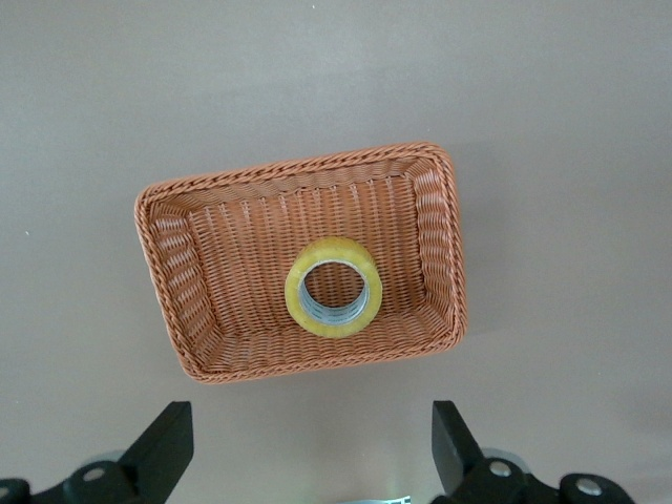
width of the brown basket?
=> 0.245 m
How wide does the tape near (322, 320) measure?
=> 0.110 m
How long is the brown basket at its longest point?
=> 0.345 m
Guess how far the brown basket is from the lens.
=> 0.499 m
